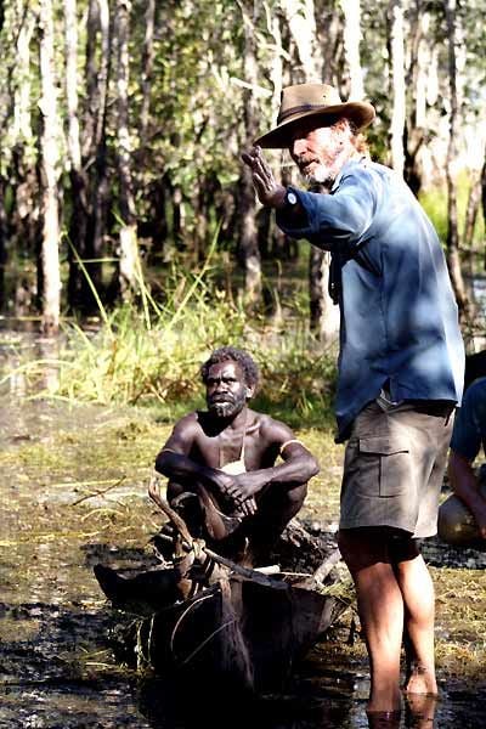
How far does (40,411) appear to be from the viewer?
1238 cm

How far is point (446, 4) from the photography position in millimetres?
21766

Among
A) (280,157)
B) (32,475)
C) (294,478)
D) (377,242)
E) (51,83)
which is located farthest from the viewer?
(280,157)

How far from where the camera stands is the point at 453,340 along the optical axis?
5039 millimetres

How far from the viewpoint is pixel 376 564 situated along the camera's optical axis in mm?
4996

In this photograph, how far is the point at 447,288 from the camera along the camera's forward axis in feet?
16.7

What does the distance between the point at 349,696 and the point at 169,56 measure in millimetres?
25283

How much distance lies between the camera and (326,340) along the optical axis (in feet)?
47.4

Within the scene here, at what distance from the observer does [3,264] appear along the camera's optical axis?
2772cm

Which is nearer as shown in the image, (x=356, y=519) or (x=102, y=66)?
(x=356, y=519)

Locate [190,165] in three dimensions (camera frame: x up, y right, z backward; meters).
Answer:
(3.28, -0.87, -27.91)

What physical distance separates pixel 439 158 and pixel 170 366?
2956cm

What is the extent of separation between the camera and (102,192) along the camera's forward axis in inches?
1010

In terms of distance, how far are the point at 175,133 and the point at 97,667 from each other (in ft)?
80.4

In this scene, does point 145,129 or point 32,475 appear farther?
point 145,129

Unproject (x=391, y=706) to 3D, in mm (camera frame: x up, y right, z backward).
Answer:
(-1015, 442, -5008)

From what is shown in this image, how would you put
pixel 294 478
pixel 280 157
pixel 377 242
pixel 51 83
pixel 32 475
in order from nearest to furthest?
pixel 377 242
pixel 294 478
pixel 32 475
pixel 51 83
pixel 280 157

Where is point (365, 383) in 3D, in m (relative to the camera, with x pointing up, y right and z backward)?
(-0.06, 0.36, -4.95)

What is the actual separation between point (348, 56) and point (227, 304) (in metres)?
2.95

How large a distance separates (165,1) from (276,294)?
1892cm

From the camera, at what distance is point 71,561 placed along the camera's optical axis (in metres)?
7.54

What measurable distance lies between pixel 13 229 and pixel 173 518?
2650 cm

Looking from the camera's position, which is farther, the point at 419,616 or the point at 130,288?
the point at 130,288
